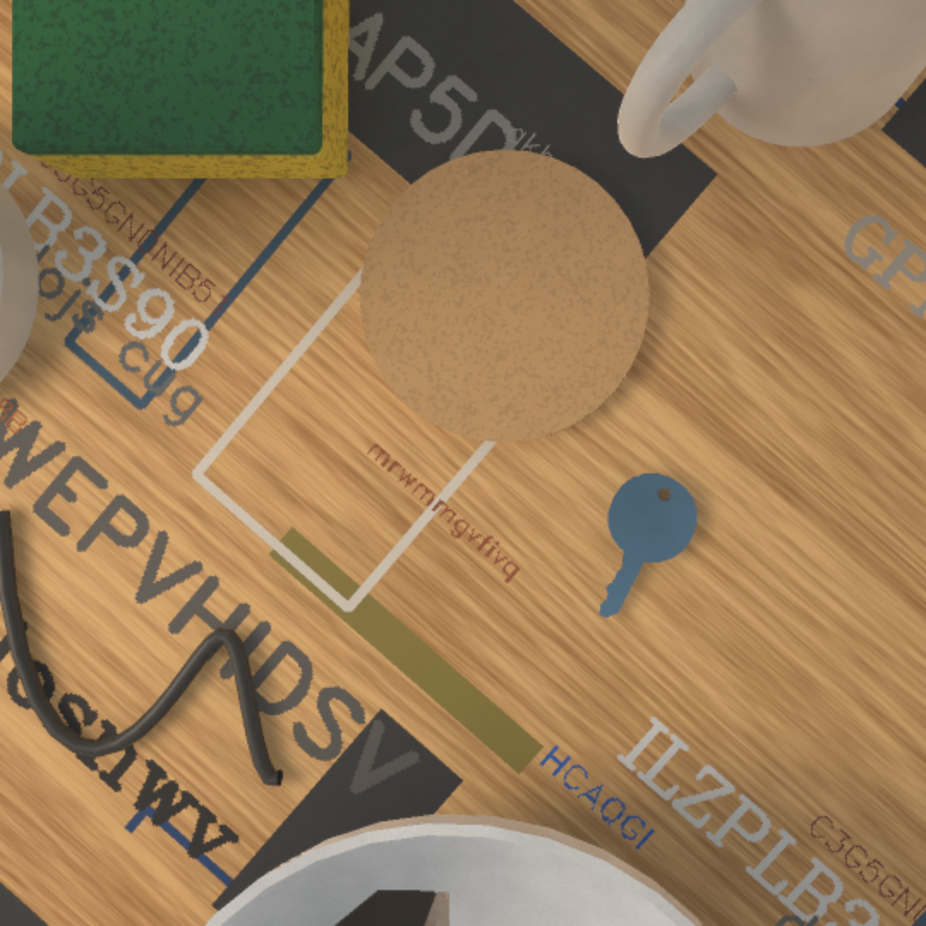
The displacement from the fingertips to the key in the end-effector frame is 0.005 meters left, 0.021 meters up and 0.184 meters forward.
Using the gripper's own axes, the move from the fingertips to the sponge is 0.132 meters left, 0.143 meters up and 0.159 meters forward.
The lateral correction needed for the coaster at (505, 295) is to the left.
The end effector points straight at the surface at (376, 542) after shifting 0.087 meters left and 0.016 meters up.
Measured along the approach axis, the fingertips are short of the coaster at (505, 295) by 0.184 meters.
The surface at (746, 853) lies ahead of the gripper tips, along the gripper axis, by 0.185 meters.
In the eye-in-hand camera, the up/down gap between the gripper's aim and the coaster at (505, 295) is 0.090 meters up.
Projected onto the approach axis, the distance from the fingertips to the surface at (376, 542) comes to 0.188 meters.
